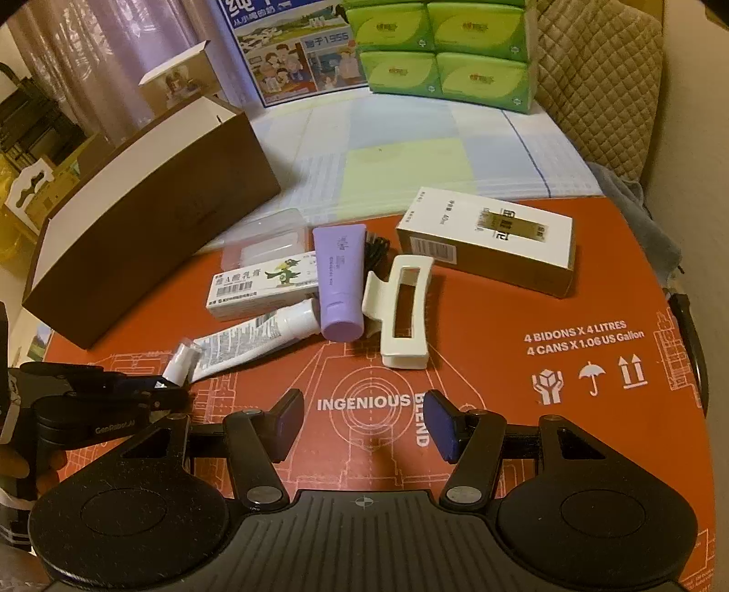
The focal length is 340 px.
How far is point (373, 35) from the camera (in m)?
0.378
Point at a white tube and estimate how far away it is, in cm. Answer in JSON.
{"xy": [246, 342], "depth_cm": 26.8}
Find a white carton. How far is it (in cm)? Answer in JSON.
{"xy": [259, 288], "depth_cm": 28.1}
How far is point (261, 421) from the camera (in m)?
0.096
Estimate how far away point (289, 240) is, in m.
0.333
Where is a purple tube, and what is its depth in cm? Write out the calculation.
Location: (340, 245)
Opposite edges: (318, 285), (363, 282)
Size in pixels = sqrt((363 - 318)**2 + (285 - 282)**2) = 45 px
Real size ~ 3.2 cm
Distance = focal length * real size / size in pixels = 340 * 3.2 / 45 = 24.2 cm
